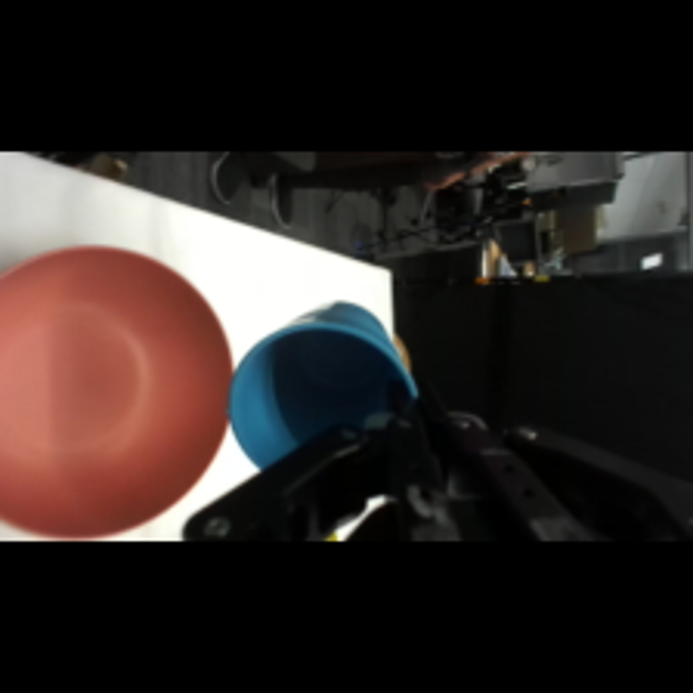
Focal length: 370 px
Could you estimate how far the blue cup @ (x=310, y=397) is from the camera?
8.1 in.
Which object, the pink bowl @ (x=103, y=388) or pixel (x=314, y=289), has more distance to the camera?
Pixel (x=314, y=289).
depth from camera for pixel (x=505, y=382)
33.2 in.
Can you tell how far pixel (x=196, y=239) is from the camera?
13.3 in.
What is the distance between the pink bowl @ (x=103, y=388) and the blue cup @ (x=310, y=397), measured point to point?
6.5 in.
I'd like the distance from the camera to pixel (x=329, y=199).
71.4 in.
